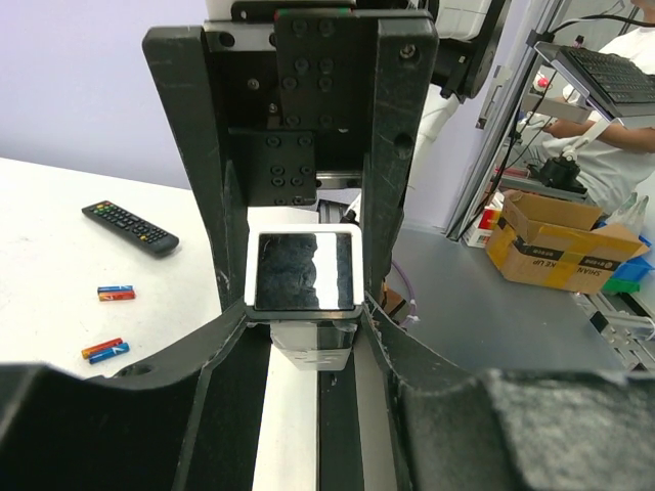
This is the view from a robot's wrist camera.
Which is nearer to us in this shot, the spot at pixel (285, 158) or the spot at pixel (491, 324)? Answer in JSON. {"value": "spot at pixel (285, 158)"}
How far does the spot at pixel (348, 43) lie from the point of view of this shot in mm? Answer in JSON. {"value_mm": 153}
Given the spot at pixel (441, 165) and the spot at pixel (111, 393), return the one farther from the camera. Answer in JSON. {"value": "spot at pixel (441, 165)"}
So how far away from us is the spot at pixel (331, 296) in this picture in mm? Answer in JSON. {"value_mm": 99}
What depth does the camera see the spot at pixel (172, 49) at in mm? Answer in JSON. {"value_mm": 141}
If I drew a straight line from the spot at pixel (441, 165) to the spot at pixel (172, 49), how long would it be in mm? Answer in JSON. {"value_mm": 738}
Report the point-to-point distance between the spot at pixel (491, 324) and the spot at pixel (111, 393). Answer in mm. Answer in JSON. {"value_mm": 696}
